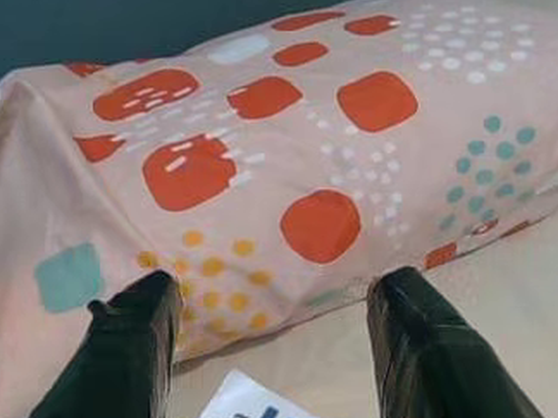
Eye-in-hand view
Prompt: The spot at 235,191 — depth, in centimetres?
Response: 52.3 centimetres

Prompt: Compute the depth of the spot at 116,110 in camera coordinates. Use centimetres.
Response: 59.6 centimetres

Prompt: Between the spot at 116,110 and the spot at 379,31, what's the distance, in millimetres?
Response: 246 millimetres

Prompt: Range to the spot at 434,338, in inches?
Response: 3.3 inches

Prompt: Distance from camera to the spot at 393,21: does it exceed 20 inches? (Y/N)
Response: Y

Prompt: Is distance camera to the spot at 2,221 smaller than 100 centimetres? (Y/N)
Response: Y

